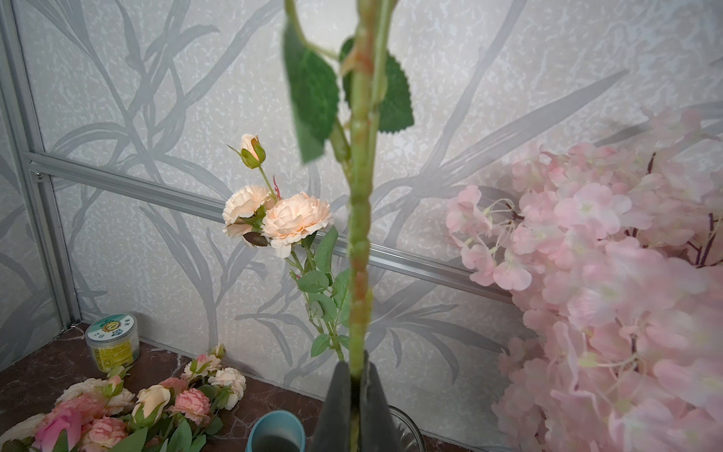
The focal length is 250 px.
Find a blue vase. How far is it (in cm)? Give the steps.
Pixel: (276, 430)
Edge pixels: (250, 430), (304, 430)
Apparent span = 304 - 250 = 54 px
Actual span ≈ 6.9 cm
Depth = focal length · actual span / apparent span = 250 · 6.9 / 54 = 31.9 cm
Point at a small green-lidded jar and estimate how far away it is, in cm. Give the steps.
Pixel: (113, 344)
Edge pixels: (106, 317), (123, 365)
Apparent span = √((123 - 106)² + (365 - 317)²) = 51 px
Actual span ≈ 11.0 cm
Depth = focal length · actual span / apparent span = 250 · 11.0 / 51 = 53.9 cm
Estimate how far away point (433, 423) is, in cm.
60.3
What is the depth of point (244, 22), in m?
0.404
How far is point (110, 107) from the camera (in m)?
0.487
